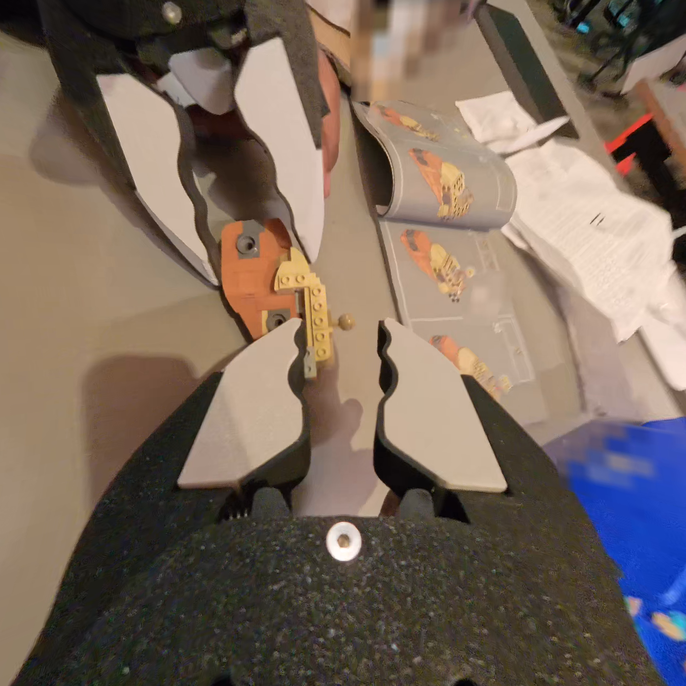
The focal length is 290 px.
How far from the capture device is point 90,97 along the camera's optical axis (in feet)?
0.385

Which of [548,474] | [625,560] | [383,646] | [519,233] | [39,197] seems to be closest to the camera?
[383,646]

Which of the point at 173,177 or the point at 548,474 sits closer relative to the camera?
the point at 548,474

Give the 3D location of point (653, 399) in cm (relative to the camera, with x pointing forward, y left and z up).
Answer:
(31.5, -34.0, -6.2)

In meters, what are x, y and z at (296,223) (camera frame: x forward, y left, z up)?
(0.149, 0.024, 0.062)

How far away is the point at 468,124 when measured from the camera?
33.2 cm

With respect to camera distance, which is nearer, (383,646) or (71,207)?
(383,646)

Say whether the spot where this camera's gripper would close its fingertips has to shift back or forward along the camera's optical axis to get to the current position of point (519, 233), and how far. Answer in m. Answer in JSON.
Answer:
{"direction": "forward", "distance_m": 0.161}

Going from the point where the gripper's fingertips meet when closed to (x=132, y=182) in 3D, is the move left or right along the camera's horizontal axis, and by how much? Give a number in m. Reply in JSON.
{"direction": "left", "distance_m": 0.097}

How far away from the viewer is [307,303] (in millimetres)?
152

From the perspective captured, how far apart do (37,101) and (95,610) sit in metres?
0.261

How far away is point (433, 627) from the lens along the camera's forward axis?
0.041 m

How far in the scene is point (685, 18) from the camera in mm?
2583

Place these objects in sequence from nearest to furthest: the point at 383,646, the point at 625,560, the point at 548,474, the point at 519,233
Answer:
the point at 383,646 → the point at 548,474 → the point at 625,560 → the point at 519,233

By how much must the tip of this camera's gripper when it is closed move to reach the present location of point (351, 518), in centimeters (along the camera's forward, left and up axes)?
(-9.1, -0.2, -4.2)

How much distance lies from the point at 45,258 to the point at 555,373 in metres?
0.379

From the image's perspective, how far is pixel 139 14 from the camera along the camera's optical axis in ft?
0.348

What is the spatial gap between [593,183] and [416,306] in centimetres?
29.8

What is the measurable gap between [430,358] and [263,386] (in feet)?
0.186

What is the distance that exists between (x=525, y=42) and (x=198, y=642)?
29.23 inches

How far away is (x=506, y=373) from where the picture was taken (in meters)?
0.242

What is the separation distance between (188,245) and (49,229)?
0.256 ft

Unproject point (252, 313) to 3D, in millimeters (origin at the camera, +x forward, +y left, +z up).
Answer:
(160, 51, 16)

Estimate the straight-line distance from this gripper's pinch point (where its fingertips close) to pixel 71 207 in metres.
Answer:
0.166

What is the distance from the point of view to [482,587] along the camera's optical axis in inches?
1.76

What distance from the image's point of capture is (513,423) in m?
0.077
